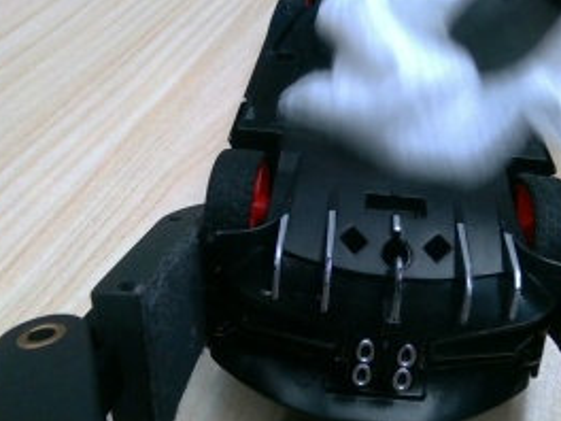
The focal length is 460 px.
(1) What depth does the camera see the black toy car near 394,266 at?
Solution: 6.9 centimeters
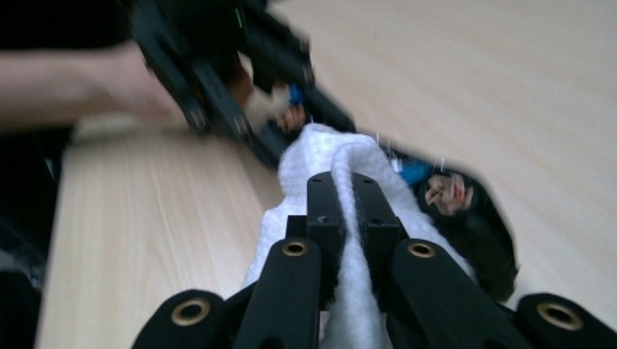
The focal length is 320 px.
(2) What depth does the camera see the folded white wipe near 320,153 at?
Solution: 10.8 centimeters
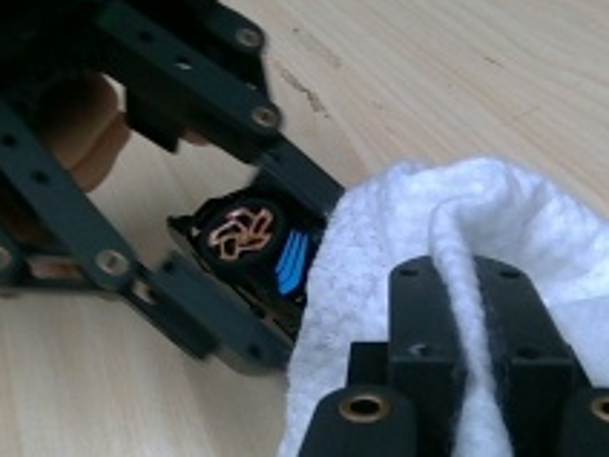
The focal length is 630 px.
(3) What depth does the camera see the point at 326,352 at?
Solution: 11.5 centimeters
